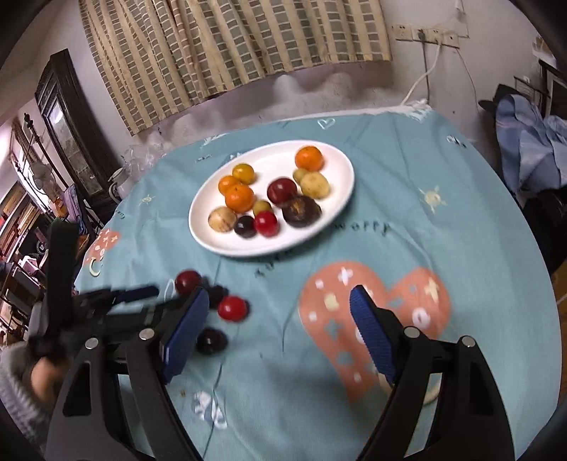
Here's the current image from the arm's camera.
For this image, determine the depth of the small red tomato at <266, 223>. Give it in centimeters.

About 26.5 centimeters.

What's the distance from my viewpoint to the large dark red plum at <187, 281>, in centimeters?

About 23.6 centimeters.

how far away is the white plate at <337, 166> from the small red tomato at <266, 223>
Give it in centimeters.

About 14.7 centimeters.

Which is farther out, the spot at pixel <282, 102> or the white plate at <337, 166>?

The spot at pixel <282, 102>.

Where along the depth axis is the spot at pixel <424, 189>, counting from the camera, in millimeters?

About 248 millimeters.

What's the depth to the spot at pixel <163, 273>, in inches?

About 11.8 inches.

